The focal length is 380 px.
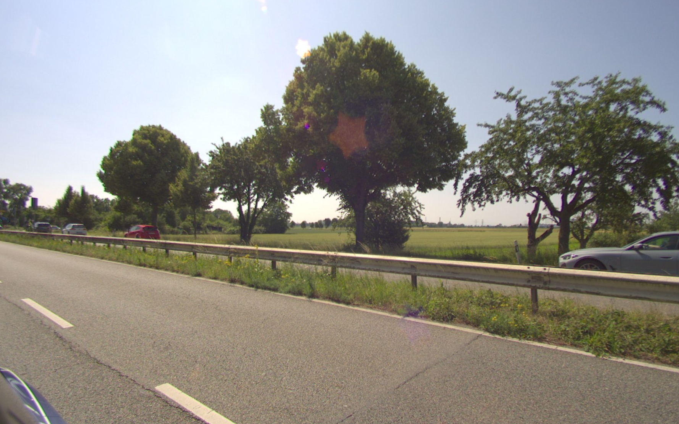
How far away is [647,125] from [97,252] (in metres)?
21.7

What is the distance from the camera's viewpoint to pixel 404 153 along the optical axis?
23462mm

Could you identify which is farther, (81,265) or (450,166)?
(450,166)

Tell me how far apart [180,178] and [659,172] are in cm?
4235

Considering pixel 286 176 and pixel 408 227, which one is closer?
pixel 286 176

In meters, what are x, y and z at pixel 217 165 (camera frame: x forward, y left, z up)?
(30.33, 9.80, 3.62)

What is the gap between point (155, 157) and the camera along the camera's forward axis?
49.5m

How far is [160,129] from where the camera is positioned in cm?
5326

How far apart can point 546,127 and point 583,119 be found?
2.20 metres

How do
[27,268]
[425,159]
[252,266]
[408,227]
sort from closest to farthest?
[252,266], [27,268], [425,159], [408,227]

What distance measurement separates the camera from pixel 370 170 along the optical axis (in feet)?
85.0

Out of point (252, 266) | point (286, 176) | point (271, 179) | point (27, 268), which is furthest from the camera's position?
point (271, 179)

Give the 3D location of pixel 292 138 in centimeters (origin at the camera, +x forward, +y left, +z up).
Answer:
(2264, 283, 427)

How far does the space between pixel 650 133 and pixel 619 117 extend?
3.13 metres

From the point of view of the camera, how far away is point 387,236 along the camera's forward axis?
35122mm

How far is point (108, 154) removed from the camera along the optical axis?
4900cm

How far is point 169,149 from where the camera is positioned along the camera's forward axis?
5187cm

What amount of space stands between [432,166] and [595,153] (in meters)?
8.23

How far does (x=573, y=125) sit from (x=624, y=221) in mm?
19813

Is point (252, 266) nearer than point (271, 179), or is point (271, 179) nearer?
point (252, 266)

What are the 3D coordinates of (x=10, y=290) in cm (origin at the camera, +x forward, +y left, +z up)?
(832, 725, -167)

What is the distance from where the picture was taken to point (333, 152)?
23.0 metres

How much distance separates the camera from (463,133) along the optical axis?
80.5 feet
